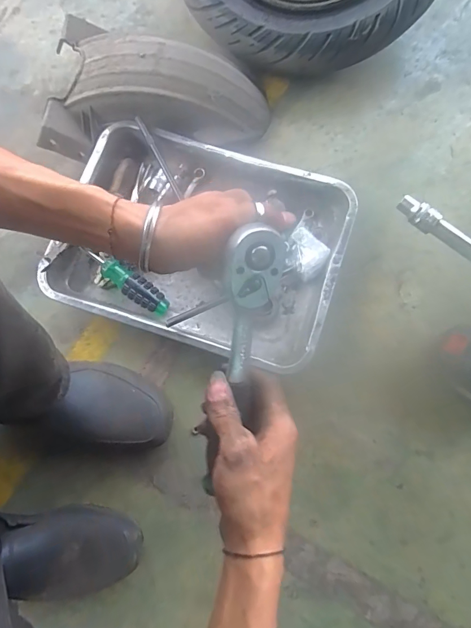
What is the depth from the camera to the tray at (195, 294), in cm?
56.9
